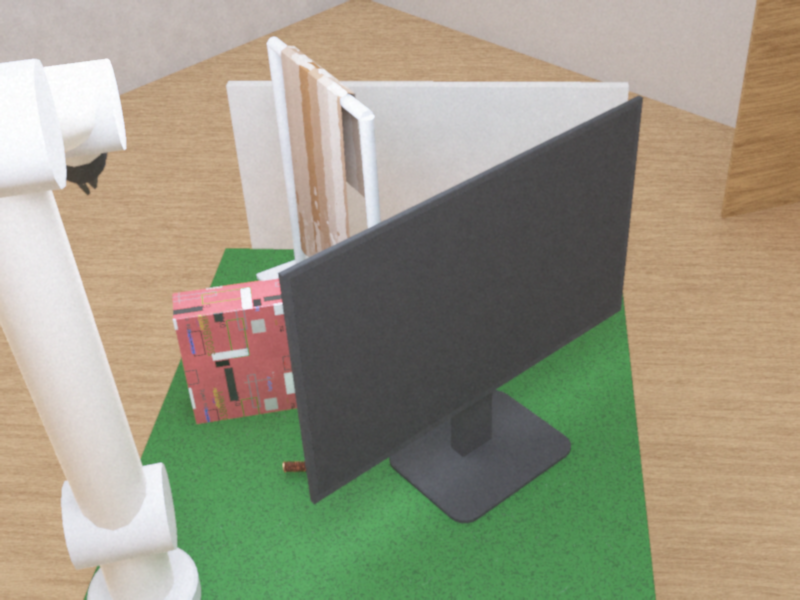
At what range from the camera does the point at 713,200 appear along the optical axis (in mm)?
3407

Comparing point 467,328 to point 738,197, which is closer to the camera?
point 467,328

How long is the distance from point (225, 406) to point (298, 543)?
0.883ft

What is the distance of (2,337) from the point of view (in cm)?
301.1

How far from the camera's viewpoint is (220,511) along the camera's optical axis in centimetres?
142.9

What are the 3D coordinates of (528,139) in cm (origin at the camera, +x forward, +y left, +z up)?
(195.3, -23.8, 29.7)

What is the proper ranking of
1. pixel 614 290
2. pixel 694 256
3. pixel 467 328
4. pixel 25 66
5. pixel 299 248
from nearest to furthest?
pixel 25 66
pixel 467 328
pixel 614 290
pixel 299 248
pixel 694 256

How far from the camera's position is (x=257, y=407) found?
5.141 ft

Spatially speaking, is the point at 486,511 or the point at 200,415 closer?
the point at 486,511

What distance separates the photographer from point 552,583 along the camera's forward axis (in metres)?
1.31

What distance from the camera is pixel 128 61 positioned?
4178mm

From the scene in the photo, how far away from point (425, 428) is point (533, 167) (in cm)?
36.3

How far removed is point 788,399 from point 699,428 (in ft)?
0.86

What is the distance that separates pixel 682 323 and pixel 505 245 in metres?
1.76

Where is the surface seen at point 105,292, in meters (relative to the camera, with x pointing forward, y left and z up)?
(3.161, 0.883, 0.022)

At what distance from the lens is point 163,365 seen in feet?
9.45

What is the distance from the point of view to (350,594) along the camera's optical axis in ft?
4.30
